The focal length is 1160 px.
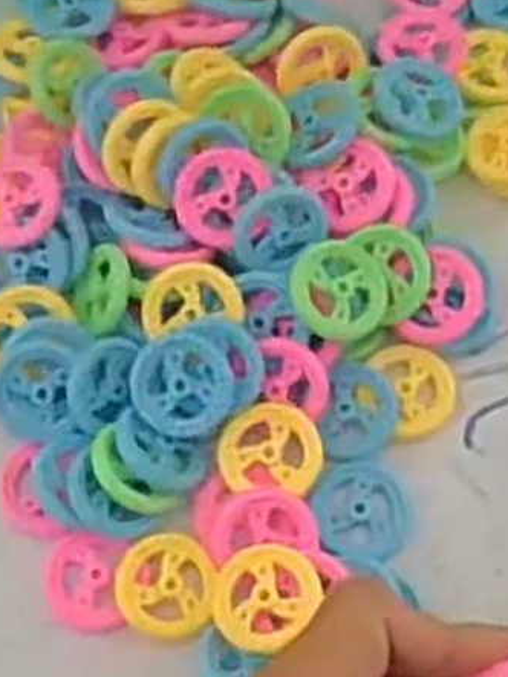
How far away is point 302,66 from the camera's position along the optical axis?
37.9cm

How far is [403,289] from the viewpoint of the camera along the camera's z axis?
0.349m

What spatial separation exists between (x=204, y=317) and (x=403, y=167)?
8.1cm

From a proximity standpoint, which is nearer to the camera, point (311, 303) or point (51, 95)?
point (311, 303)

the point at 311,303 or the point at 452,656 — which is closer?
the point at 452,656

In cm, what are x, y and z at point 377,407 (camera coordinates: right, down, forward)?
(3.7, 2.1, 34.7)

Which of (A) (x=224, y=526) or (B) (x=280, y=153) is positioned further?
(B) (x=280, y=153)

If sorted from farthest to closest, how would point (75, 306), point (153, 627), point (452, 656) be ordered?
1. point (75, 306)
2. point (153, 627)
3. point (452, 656)

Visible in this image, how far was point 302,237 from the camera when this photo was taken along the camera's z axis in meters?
0.346

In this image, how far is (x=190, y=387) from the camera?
33.2 cm

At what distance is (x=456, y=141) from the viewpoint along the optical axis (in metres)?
0.378

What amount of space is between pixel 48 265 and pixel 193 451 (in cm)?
7.5

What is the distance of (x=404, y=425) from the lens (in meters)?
0.347

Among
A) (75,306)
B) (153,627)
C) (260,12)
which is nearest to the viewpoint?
(153,627)

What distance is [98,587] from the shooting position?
325mm

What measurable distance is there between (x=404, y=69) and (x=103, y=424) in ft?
0.493

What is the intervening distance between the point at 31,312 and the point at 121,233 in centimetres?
3.7

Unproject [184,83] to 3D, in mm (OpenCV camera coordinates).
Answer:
(-22, -81, 370)

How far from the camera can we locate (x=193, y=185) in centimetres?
34.8

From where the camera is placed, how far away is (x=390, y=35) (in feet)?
1.290

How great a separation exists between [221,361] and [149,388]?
0.022 meters

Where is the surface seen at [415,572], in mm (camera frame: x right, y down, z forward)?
(46, 66, 328)
